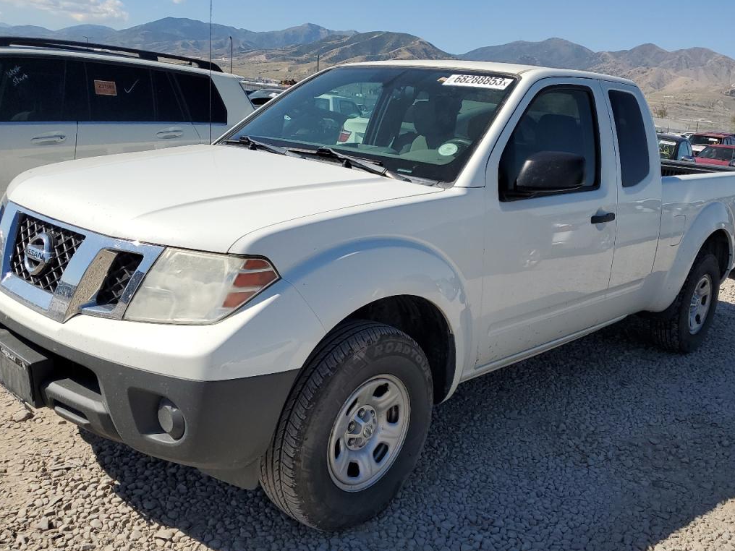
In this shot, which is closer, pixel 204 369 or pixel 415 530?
pixel 204 369

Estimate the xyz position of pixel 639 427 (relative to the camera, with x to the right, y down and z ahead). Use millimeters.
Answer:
(1598, 893, 4082)

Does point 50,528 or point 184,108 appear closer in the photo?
point 50,528

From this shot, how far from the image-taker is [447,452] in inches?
142

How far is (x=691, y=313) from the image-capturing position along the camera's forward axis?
5.34 meters

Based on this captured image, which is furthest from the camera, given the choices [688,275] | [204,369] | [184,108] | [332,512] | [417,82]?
[184,108]

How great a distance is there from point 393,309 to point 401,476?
2.38 ft

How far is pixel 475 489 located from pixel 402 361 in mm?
893

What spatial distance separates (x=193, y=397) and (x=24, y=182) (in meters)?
1.49

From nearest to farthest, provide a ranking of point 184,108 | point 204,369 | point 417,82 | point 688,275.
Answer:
point 204,369, point 417,82, point 688,275, point 184,108

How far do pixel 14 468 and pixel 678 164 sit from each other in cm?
567

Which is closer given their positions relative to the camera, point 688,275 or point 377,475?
point 377,475

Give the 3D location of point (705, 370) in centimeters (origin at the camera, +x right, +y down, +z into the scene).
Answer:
(249, 70, 512)

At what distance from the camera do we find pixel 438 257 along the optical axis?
2.97 meters

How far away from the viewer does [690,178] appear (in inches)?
194

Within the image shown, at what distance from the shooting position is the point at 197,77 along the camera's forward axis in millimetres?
7131

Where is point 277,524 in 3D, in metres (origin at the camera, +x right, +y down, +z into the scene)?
(-0.37, 1.03, 2.93)

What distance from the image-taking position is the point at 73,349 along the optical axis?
8.00 feet

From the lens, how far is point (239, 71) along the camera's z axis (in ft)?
255

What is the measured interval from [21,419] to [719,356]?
15.9 feet

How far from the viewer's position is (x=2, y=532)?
273 centimetres

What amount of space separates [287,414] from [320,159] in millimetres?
1395

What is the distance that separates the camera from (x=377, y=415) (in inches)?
114
